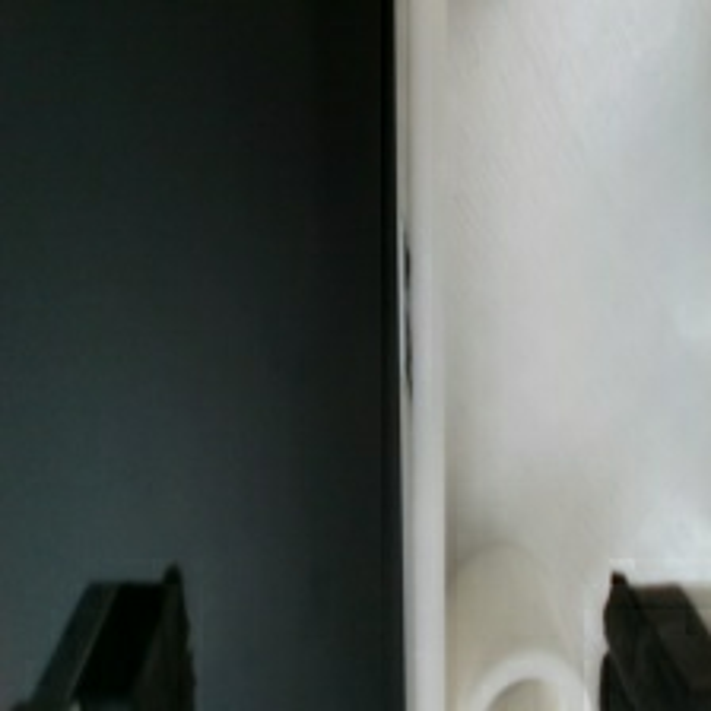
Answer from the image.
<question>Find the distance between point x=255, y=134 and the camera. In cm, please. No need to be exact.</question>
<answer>Approx. 12 cm</answer>
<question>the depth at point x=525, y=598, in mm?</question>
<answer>Approx. 128 mm</answer>
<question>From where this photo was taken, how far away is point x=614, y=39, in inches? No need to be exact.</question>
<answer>Approx. 5 in</answer>
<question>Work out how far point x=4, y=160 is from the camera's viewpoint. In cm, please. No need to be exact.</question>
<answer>Approx. 12 cm</answer>
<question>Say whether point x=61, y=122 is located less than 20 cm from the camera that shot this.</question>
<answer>Yes</answer>
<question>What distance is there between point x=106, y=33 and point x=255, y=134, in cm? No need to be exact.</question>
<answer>Approx. 4 cm</answer>
